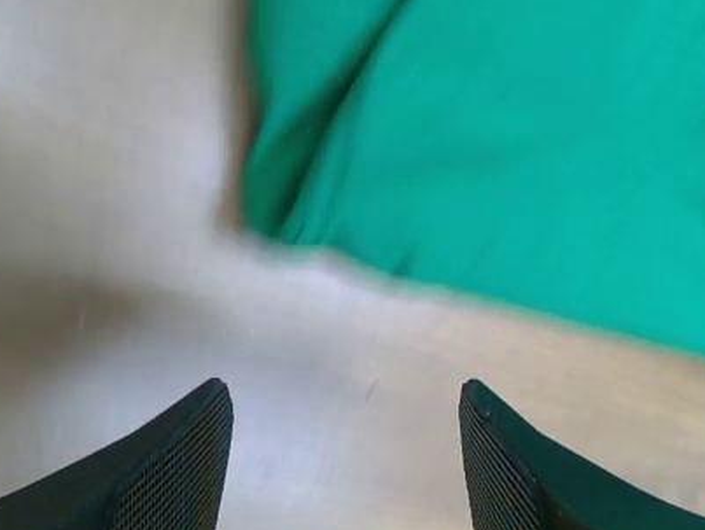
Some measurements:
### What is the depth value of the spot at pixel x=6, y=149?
about 14.3 centimetres

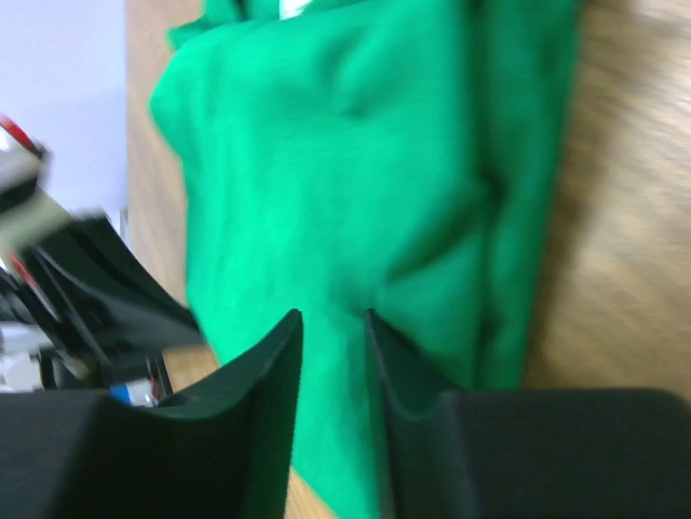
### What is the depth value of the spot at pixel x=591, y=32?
about 8.8 centimetres

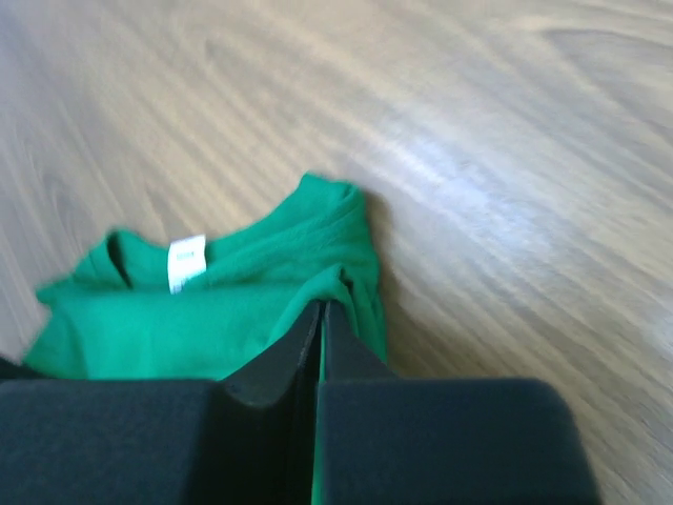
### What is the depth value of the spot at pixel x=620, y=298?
about 11.9 centimetres

